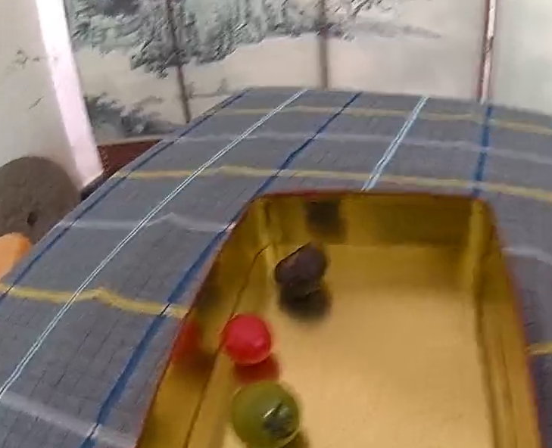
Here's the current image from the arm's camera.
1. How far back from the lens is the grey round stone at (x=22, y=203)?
Around 150.0 centimetres.
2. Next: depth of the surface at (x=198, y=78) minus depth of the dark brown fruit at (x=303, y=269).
The surface at (x=198, y=78) sits 116.6 centimetres further back.
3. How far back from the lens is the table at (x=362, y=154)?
Roughly 51.9 centimetres from the viewpoint.
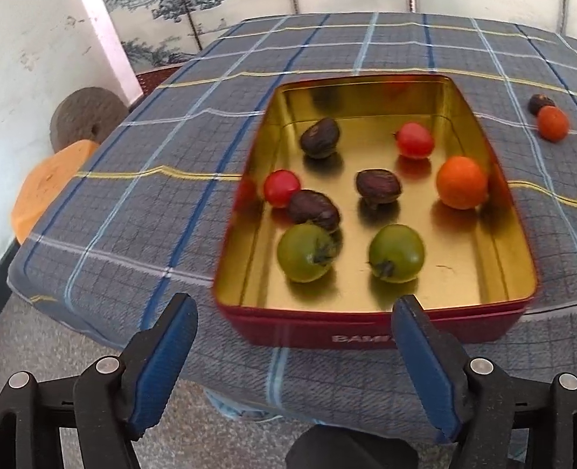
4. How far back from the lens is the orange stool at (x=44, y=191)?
Around 69.8 centimetres.
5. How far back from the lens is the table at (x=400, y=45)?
Roughly 43.5 centimetres from the viewpoint.
